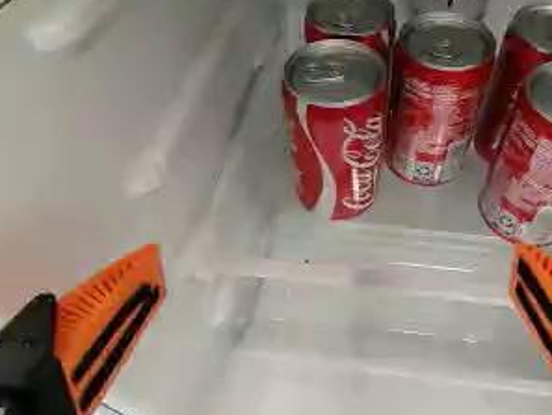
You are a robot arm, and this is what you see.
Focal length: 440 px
Q1. In this picture, how far from the camera is the fridge?
A1. Estimated at 13.6 cm.

Q2. How wide is the red drink can @ (337,79), so I know how far to open the claw?
A2. Maybe 5.2 cm.

Q3. What's your best estimate of how long the red drink can @ (337,79) is?
A3. Around 10.9 cm long.

Q4. Report the depth value at the red drink can @ (337,79).
A4. The depth is 22.6 cm.

